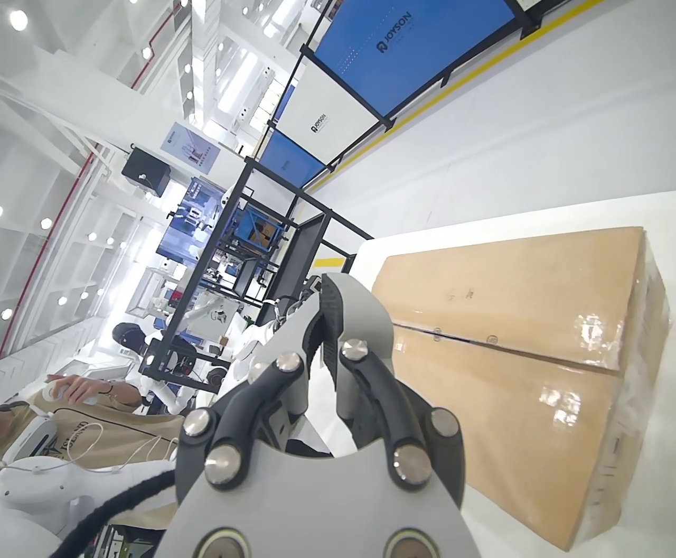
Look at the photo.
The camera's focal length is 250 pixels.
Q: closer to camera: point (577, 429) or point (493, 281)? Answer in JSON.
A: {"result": "point (577, 429)"}
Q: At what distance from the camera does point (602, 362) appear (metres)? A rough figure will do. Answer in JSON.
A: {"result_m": 0.17}
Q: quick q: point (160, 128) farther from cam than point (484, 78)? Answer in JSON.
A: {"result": true}
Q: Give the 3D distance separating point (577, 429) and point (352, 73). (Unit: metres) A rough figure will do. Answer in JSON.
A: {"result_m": 3.08}
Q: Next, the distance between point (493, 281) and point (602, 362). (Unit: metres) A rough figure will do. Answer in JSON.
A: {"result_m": 0.11}
